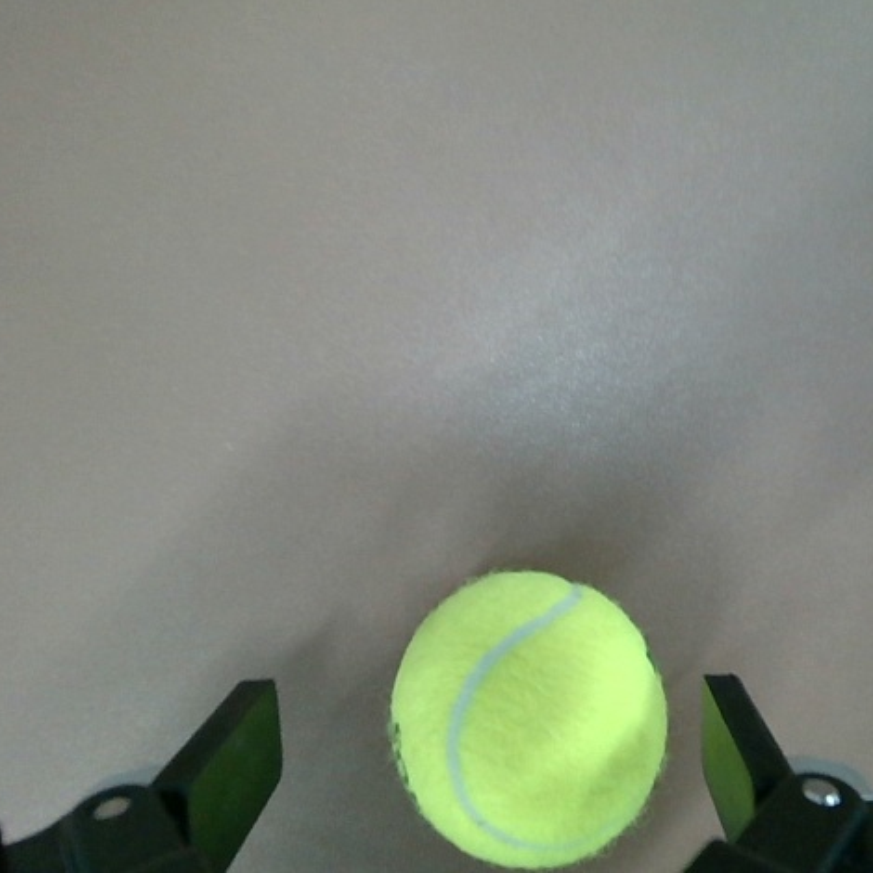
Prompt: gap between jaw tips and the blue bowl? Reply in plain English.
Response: The camera can't see the blue bowl from here.

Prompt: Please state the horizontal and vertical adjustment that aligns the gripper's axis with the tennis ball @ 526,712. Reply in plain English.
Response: The offset is 0.8cm to the right and 0.3cm down.

